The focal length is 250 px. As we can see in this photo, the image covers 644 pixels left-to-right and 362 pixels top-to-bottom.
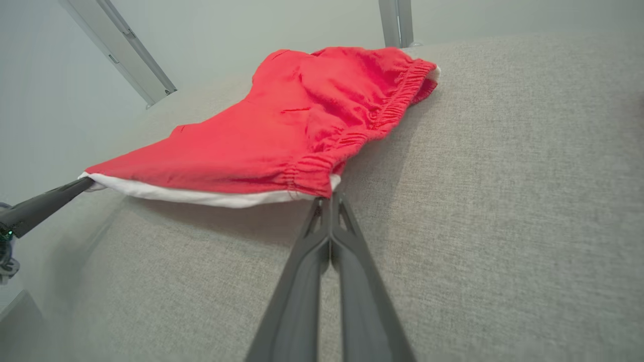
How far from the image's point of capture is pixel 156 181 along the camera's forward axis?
21.7cm

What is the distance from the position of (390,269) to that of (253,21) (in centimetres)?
82.9

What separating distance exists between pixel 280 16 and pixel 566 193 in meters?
0.769

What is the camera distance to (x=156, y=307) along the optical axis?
0.622ft

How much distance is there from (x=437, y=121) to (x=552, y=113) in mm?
77

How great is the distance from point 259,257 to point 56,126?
1076 millimetres

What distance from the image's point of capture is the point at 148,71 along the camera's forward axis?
41.25 inches

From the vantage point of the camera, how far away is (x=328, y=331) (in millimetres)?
134

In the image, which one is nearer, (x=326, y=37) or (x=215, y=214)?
(x=215, y=214)

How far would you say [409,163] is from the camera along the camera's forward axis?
18.5cm

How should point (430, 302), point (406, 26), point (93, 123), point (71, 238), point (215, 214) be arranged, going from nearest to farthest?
1. point (430, 302)
2. point (215, 214)
3. point (71, 238)
4. point (406, 26)
5. point (93, 123)

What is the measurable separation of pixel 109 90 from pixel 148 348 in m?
1.128

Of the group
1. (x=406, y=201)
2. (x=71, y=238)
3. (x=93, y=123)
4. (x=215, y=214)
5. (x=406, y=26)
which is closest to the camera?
(x=406, y=201)

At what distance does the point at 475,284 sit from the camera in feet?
0.414

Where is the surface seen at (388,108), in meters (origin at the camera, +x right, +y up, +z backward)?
(0.052, 0.057, -0.197)

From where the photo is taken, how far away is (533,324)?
0.110 metres

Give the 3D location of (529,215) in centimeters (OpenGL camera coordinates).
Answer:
(11.5, -2.0, -13.7)

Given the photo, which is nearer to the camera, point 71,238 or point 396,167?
point 396,167

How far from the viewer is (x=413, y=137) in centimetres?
20.2

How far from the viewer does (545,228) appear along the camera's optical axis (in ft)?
0.428

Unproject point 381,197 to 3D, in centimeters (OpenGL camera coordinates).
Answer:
(4.1, -1.2, -17.5)

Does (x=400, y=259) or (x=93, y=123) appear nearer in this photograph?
(x=400, y=259)
